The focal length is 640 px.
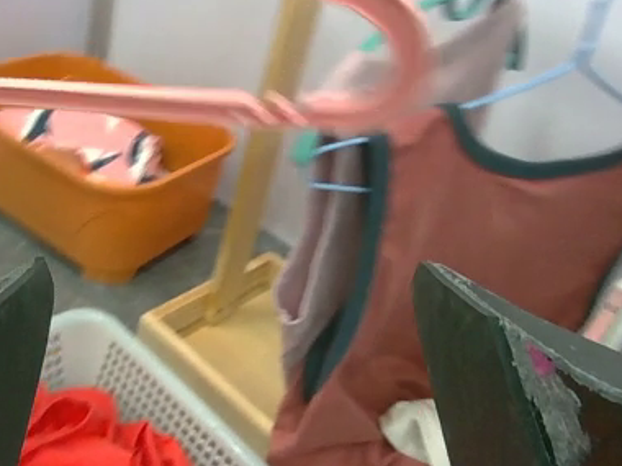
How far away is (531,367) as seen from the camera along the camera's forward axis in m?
0.10

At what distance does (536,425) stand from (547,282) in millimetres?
554

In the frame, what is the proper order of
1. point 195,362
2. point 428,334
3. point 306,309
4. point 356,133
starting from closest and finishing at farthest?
1. point 428,334
2. point 356,133
3. point 306,309
4. point 195,362

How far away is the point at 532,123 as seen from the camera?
779 millimetres

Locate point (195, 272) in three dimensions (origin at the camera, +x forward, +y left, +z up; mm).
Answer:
(908, 166, -55)

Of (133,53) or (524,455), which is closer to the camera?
(524,455)

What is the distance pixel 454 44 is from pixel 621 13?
10.76 inches

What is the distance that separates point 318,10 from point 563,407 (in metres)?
0.59

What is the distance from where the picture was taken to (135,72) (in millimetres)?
1111

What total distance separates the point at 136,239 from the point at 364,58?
470 millimetres

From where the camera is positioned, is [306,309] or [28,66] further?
[28,66]

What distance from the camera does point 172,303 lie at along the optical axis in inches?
30.29

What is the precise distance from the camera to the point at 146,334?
73.7 cm

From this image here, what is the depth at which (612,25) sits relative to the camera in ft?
2.30

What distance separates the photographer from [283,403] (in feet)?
1.98

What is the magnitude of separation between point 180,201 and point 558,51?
1.605 ft

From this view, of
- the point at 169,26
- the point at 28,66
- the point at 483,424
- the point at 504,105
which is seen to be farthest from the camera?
the point at 169,26

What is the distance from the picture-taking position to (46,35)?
40.37 inches

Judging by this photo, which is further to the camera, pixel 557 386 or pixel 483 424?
pixel 483 424

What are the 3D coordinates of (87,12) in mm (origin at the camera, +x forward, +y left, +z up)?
(1075, 395, 392)

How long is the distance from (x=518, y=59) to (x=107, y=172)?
0.55 metres

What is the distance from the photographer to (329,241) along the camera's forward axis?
0.50 m

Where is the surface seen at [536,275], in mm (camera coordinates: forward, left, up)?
(606, -202, -37)
